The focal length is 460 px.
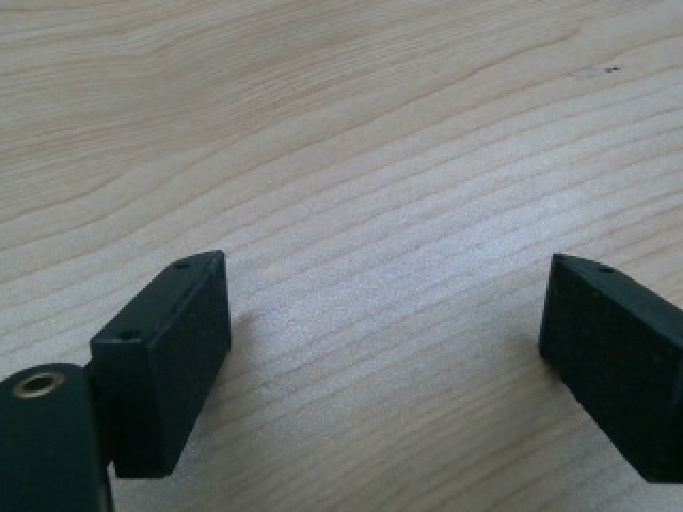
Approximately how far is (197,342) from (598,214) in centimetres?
10.9

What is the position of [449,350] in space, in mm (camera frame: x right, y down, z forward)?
(25, 22, 107)

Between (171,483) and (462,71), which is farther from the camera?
(462,71)

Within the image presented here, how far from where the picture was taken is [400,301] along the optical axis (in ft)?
0.368

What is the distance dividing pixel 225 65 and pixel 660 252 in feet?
0.456

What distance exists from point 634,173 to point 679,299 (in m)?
0.039

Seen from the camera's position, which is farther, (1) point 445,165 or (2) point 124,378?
(1) point 445,165

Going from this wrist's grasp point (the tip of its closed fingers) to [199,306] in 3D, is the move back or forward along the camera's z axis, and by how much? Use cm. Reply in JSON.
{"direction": "back", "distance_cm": 3.8}

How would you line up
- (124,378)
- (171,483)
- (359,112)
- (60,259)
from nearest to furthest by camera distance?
(124,378) < (171,483) < (60,259) < (359,112)

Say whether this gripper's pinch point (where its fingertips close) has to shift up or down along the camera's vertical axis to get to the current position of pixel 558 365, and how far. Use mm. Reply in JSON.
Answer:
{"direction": "down", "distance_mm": 17}

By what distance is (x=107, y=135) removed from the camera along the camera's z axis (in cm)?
13.5

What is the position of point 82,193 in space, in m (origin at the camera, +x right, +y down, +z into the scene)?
(-0.071, -0.017, 0.125)

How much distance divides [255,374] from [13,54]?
138mm

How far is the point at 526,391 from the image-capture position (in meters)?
0.103

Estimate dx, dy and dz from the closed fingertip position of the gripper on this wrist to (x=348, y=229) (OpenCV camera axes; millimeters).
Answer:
(-8, -13, 9)

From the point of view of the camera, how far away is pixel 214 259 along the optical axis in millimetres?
85

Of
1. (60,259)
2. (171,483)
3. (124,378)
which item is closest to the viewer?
(124,378)

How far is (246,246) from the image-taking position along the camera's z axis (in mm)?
118

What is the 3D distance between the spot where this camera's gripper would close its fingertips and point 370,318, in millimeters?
10

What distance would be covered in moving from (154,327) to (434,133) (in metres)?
0.103

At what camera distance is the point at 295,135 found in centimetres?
13.6

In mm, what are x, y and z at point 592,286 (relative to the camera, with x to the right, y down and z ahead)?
(41, 5, 75)

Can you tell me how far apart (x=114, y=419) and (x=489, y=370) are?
0.256 ft

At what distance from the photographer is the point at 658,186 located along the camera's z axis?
12.9cm

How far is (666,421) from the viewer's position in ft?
0.199

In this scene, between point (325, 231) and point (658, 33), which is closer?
point (325, 231)

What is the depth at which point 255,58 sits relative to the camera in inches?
5.95
